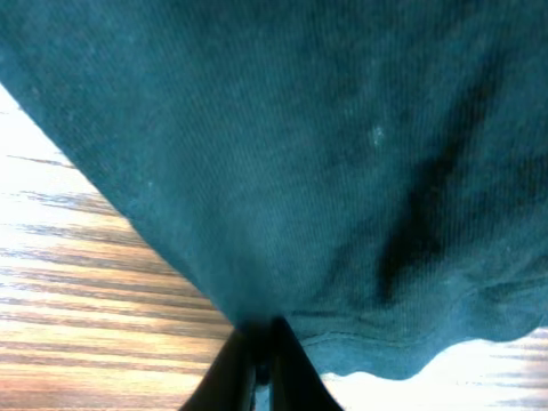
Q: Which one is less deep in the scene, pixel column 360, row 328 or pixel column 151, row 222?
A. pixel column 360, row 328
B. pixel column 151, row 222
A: B
